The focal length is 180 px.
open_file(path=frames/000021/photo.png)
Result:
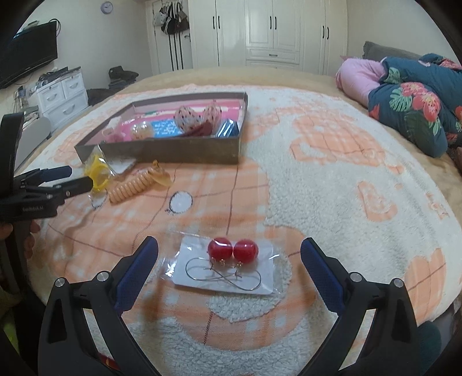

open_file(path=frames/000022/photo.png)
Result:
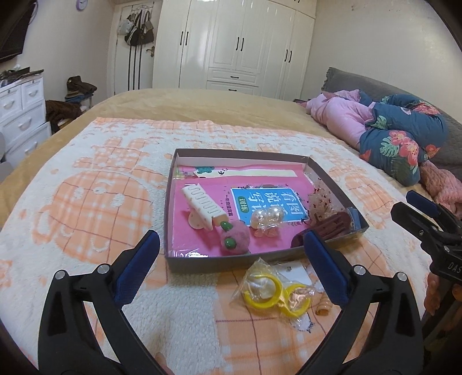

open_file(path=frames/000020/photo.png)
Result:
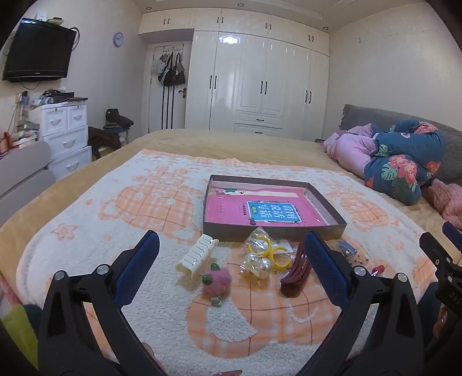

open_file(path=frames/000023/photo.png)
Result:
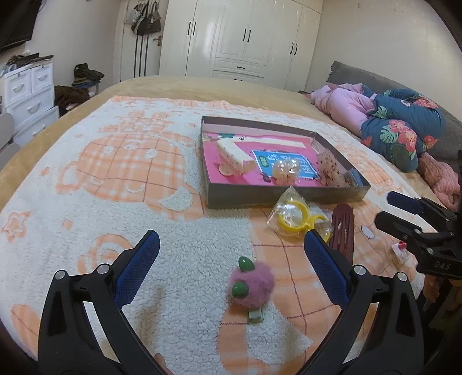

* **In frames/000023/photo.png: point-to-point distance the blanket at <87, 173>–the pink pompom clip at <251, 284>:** 0.270 meters
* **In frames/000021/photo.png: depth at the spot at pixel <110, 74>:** 1.594 meters
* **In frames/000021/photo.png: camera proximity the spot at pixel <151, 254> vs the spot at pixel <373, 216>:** The spot at pixel <151, 254>
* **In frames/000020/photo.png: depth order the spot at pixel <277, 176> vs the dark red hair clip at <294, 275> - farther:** The spot at pixel <277, 176>
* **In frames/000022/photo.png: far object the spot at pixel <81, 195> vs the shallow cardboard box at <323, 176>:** The shallow cardboard box at <323, 176>
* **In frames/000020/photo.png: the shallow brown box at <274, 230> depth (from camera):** 0.301 meters
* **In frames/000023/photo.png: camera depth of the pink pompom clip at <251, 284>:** 0.113 meters
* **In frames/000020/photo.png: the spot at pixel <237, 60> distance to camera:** 2.290 meters
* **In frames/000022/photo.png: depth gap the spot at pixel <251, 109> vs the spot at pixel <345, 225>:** 0.714 meters
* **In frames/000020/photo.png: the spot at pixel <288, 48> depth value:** 2.196 meters
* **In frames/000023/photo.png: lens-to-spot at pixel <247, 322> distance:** 0.109 meters
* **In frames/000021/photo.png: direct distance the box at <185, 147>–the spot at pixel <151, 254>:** 0.146 meters
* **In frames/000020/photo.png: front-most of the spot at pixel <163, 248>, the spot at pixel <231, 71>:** The spot at pixel <163, 248>
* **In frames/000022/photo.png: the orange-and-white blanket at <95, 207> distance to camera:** 0.209 meters
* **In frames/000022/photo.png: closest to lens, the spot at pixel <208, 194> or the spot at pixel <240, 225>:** The spot at pixel <240, 225>
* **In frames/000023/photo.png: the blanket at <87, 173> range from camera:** 0.209 meters
